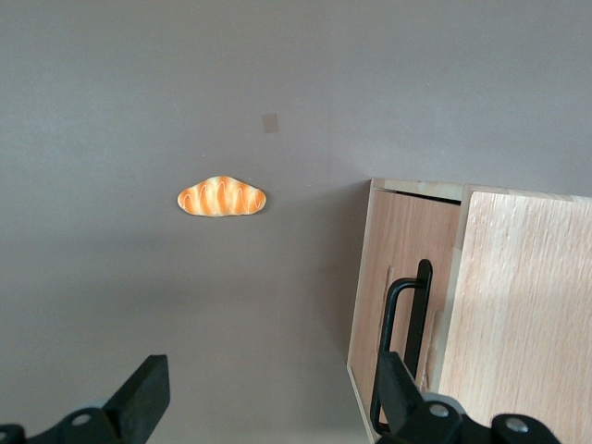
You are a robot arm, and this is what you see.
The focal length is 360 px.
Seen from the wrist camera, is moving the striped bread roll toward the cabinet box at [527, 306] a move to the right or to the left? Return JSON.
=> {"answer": "right"}
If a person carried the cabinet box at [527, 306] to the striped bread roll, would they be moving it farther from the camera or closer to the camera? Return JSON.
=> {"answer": "farther"}
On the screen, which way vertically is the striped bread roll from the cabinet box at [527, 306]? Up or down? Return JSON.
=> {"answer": "up"}
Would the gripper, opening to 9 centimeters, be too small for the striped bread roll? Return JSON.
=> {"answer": false}
